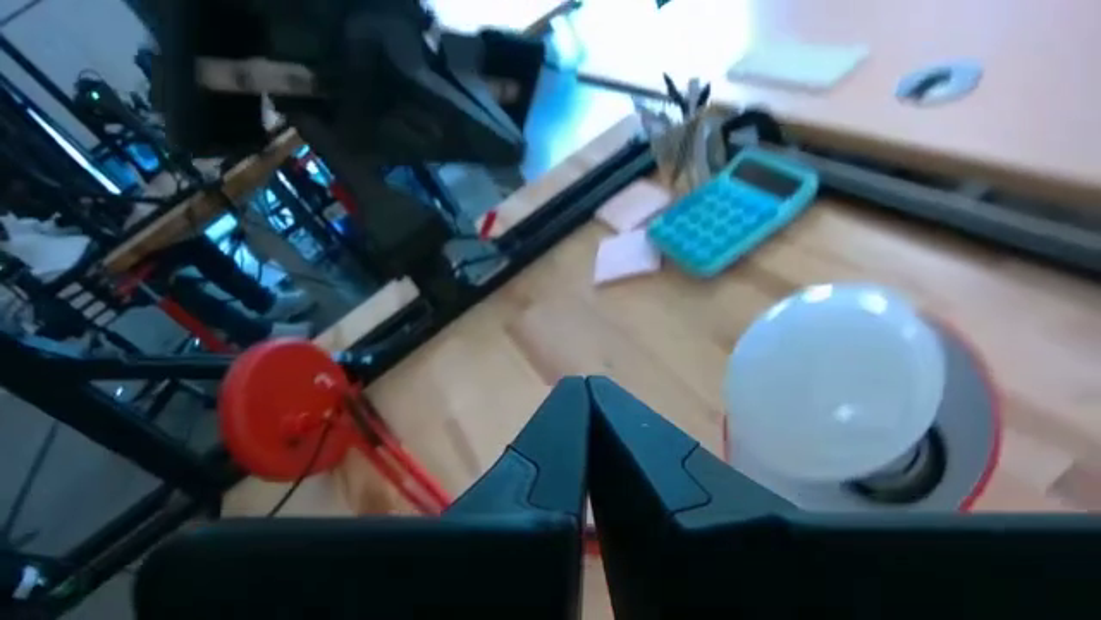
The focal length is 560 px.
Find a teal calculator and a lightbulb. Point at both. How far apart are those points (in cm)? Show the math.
Teal calculator: at (744, 205), depth ≈ 56.5 cm
Lightbulb: at (835, 369), depth ≈ 24.2 cm
Offset in the image plane ≈ 15.0 cm
Depth offset = 56.5 - 24.2 = 32.3 cm
Distance = √(offset in the image plane² + depth offset²) = √(15.0² + 32.3²) = 35.6 cm
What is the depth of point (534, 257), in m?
0.724
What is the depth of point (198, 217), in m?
2.357
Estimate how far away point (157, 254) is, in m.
2.389
